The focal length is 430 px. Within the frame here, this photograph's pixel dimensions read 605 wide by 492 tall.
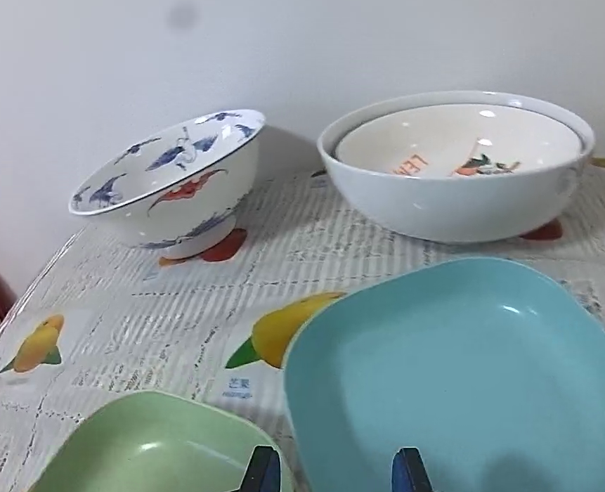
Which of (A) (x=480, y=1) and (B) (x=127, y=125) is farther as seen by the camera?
(B) (x=127, y=125)

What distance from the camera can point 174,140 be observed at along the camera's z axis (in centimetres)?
42.7

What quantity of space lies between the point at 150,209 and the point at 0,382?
203mm

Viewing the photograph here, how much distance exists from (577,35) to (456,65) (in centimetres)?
12.2

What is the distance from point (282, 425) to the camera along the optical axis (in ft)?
0.64

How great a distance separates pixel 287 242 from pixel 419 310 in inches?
5.53

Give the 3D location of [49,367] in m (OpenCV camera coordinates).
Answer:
(-0.199, 0.082, 0.287)

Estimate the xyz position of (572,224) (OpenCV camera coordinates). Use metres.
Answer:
(0.192, -0.026, 0.272)

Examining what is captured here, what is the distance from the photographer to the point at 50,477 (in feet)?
0.54

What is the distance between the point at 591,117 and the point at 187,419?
0.42 metres

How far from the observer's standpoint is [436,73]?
367 millimetres

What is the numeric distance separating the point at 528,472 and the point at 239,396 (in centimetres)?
14.7

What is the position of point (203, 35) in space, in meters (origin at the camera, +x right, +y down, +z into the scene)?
(-0.099, -0.214, 0.390)

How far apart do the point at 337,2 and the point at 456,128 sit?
0.16 metres

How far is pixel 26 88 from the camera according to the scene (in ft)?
1.46

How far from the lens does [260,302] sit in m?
0.28

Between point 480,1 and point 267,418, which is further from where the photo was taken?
point 480,1

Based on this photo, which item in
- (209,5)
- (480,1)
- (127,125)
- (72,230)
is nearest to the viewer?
(480,1)

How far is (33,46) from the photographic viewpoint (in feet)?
1.36

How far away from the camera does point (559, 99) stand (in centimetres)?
34.4

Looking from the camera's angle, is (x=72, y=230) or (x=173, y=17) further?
(x=72, y=230)

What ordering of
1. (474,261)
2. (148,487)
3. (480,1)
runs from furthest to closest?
(480,1) → (474,261) → (148,487)

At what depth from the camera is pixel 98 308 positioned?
330 millimetres
